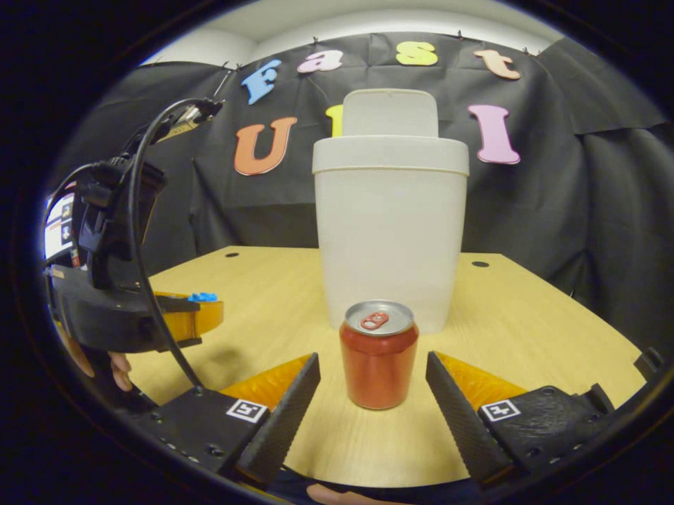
- Find the bin. Give the pixel, then the depth in cm. If something is missing from the image, reply "NOT_FOUND".
- (390, 231), 25.9 cm
- Need to know the nearer one: the spot at (241, 248) or the spot at (411, 275).
- The spot at (411, 275).
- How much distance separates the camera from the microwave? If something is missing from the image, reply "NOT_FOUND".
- NOT_FOUND
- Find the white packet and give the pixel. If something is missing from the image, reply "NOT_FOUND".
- NOT_FOUND
- Compute the depth of the spot at (351, 287) in camera coordinates.
- 29.4 cm.
- Point to the pop can. If something is missing from the image, reply "NOT_FOUND".
- (379, 354)
